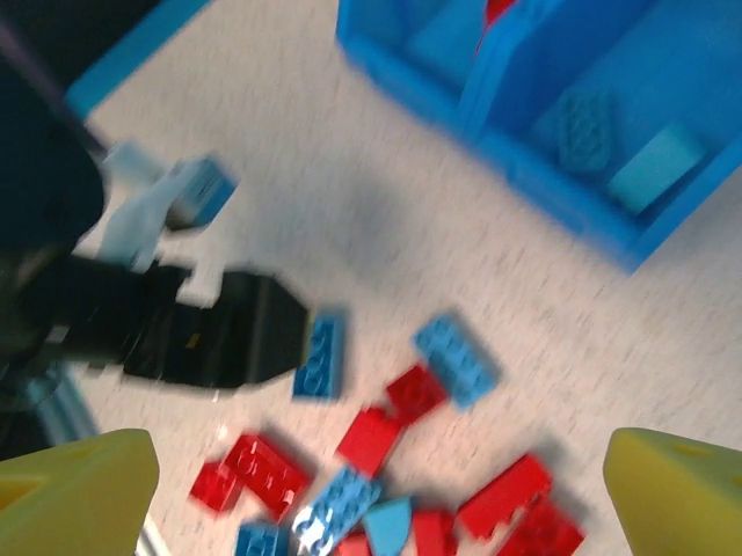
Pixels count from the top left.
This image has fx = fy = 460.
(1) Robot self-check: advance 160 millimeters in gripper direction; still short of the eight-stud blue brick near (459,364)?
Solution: Yep
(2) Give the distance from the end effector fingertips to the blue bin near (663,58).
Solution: Around 423 millimeters
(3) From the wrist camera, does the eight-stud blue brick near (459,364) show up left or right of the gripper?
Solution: Right
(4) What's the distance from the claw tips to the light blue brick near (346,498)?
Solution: Around 252 millimeters
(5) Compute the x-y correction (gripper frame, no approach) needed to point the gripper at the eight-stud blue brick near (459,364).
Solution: Right by 60 millimeters, down by 123 millimeters
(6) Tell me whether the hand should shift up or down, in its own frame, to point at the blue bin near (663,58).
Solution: Up
